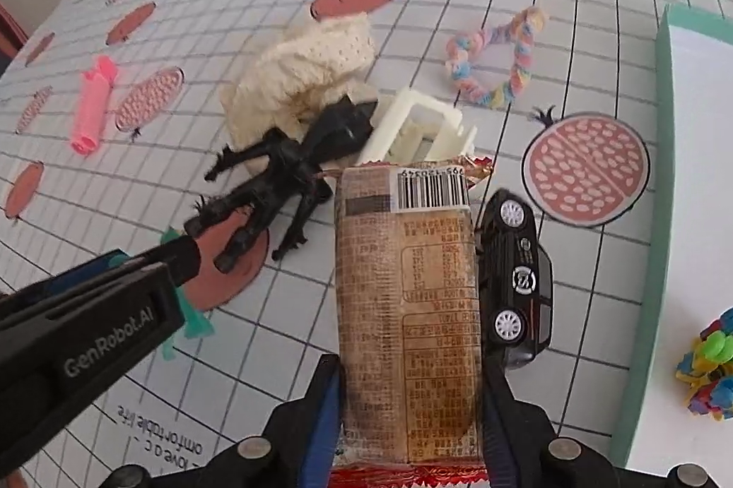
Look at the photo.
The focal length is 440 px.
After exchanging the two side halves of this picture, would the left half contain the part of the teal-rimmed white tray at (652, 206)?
Yes.
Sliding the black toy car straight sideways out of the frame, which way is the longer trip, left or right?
Left.
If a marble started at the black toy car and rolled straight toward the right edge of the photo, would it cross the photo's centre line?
No.
